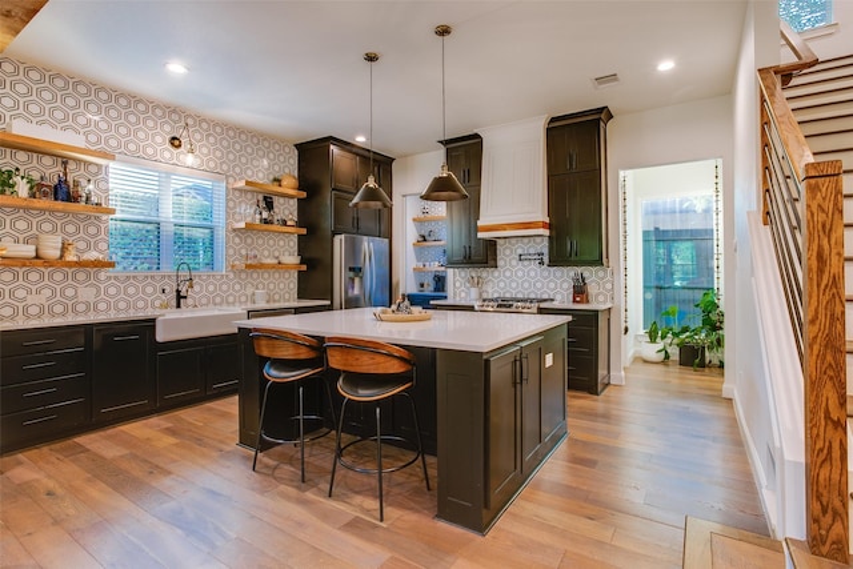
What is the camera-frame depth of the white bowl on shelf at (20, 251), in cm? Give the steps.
Opposite edges: (0, 247), (36, 250)
True span across the view ≈ 28.1 cm
Span in the image = sqrt((36 - 0)^2 + (250 - 247)^2) = 36 px
Focal length ≈ 420 px
Distance = focal length * true span / span in the image = 420 * 28.1 / 36 = 327.8 cm
